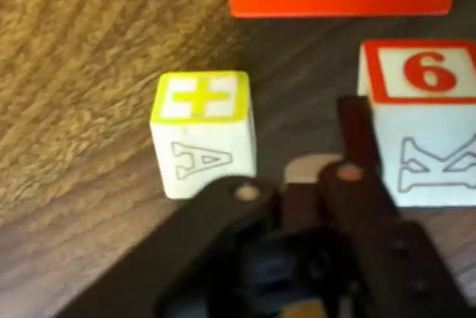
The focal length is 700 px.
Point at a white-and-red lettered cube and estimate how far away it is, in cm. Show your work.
Pixel: (429, 88)
Endpoints: (429, 40), (429, 206)
Size in the image = 206 − 40 = 166 px
Actual size ≈ 4.1 cm
Depth = focal length × actual size / size in the image = 700 × 4.1 / 166 = 17.3 cm
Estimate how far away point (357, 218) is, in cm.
10.9
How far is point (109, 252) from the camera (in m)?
0.280
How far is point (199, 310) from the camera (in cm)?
9.8
